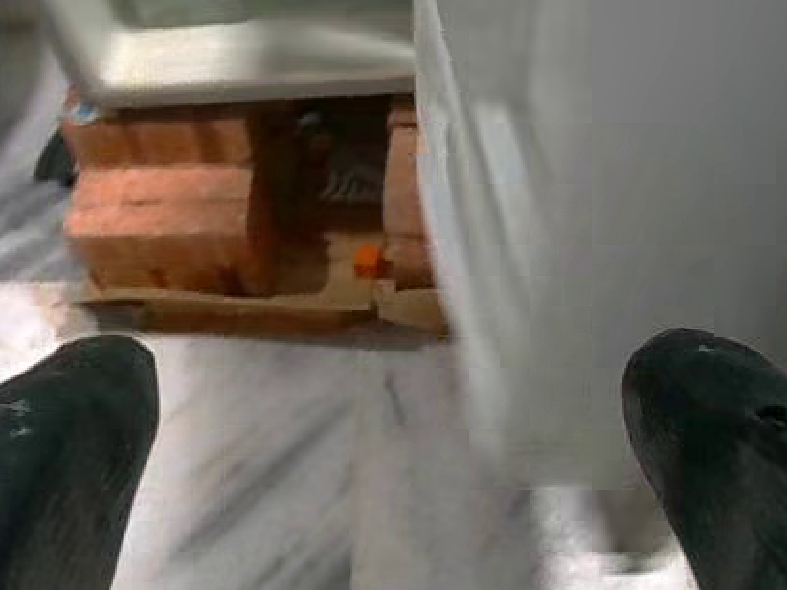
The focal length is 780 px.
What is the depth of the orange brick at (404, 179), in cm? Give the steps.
Physical size ≈ 10.3 cm
Opposite edges: (404, 129), (404, 236)
Apparent size = 236 - 129 = 107 px
Distance = focal length · physical size / apparent size = 780 · 10.3 / 107 = 75.1 cm
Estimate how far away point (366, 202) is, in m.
0.94
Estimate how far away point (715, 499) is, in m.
0.08
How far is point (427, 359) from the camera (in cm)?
84.4
